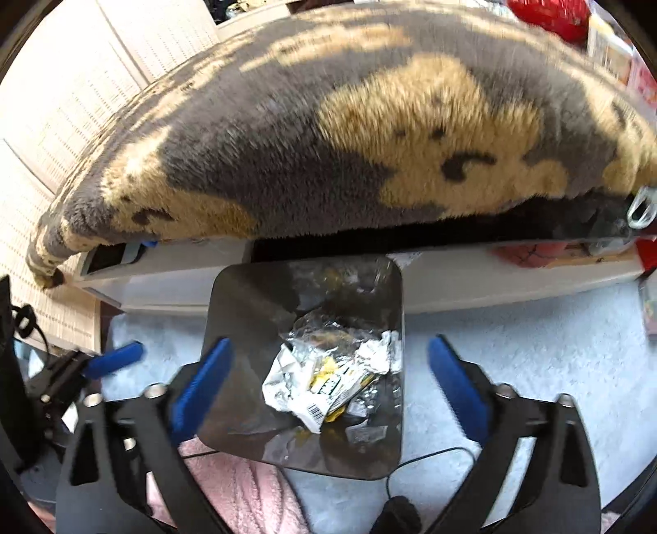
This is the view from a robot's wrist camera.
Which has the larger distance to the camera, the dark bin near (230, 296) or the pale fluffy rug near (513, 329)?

The farther one is the pale fluffy rug.

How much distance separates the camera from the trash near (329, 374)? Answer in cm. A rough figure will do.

I'd estimate 34 cm.

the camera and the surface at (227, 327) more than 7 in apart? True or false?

true

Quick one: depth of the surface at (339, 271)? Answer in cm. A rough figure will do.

Around 24 cm.

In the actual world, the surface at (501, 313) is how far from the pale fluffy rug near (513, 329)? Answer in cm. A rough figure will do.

4 cm

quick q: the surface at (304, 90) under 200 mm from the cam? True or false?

true

